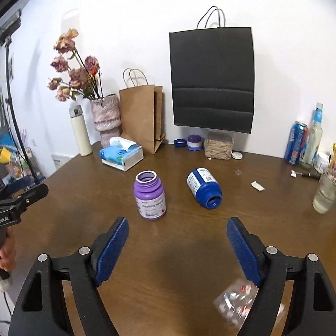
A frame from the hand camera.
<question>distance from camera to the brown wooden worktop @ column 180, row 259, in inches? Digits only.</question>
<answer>10.0</answer>
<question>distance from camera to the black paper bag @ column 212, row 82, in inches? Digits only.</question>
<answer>15.2</answer>
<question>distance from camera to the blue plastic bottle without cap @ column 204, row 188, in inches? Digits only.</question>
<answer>13.3</answer>
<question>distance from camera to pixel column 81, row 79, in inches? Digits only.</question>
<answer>18.1</answer>
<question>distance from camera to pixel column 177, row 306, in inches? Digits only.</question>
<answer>6.9</answer>
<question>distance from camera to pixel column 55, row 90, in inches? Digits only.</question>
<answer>30.4</answer>
